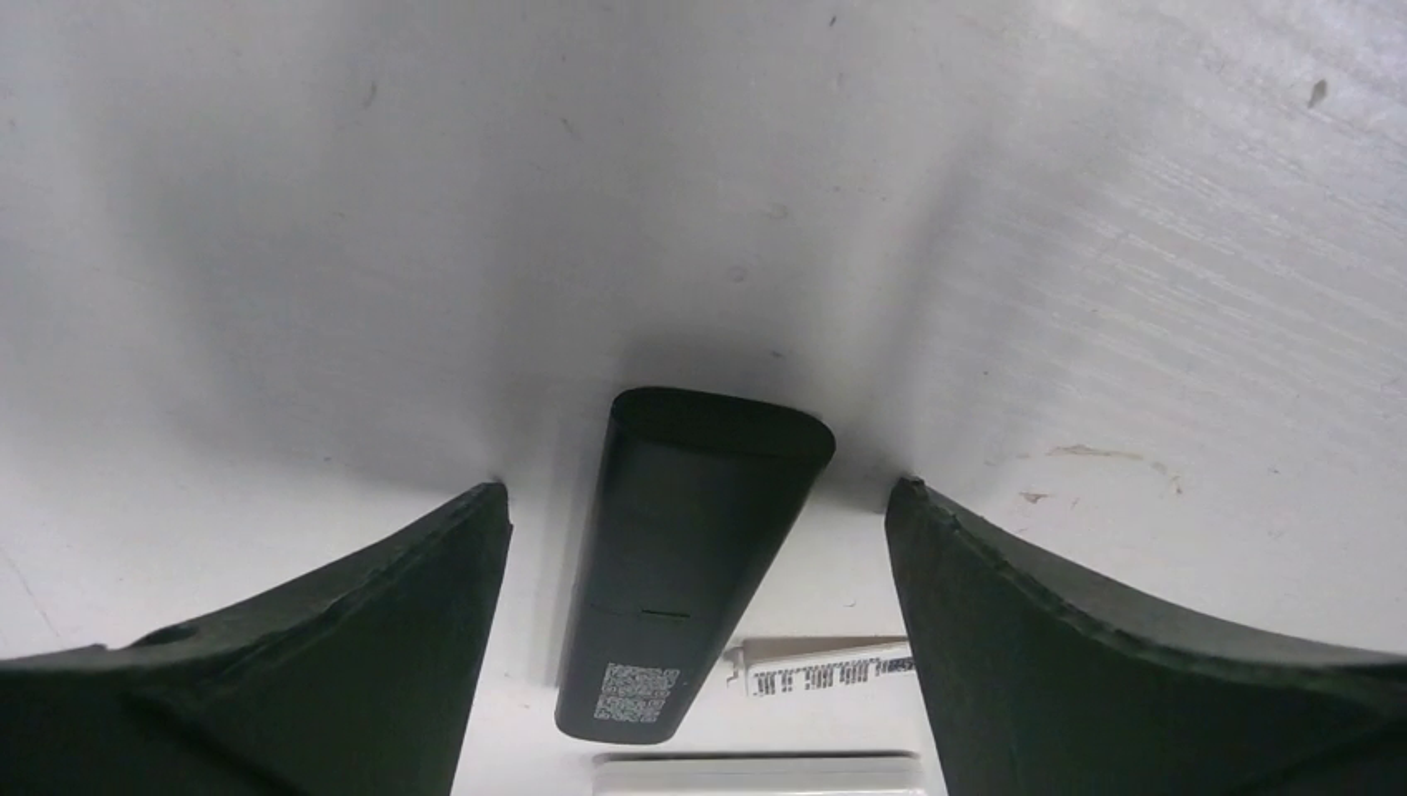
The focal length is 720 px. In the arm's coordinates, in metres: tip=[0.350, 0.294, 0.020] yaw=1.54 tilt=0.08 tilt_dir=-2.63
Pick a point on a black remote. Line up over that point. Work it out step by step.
Black remote: pixel (689, 564)
Where the gripper would land: (698, 490)
Error right in the image ~ -0.002 m
Error up in the image ~ -0.010 m
Image right, in the arm's axes = (cos(yaw), sin(yaw)) = (cos(1.54), sin(1.54)) = (0.031, 1.000)
Image up, in the arm's axes = (-sin(yaw), cos(yaw)) = (-1.000, 0.031)
Move = error right * image right + error up * image up = -0.002 * (0.031, 1.000) + (-0.010) * (-1.000, 0.031) = (0.010, -0.002) m
Goal = tip + move = (0.350, 0.294) + (0.010, -0.002) = (0.360, 0.292) m
Length of the move = sqrt(0.010**2 + (-0.002)**2) = 0.010 m
Lined up already (within 0.02 m)? 0.010 < 0.02, so yes
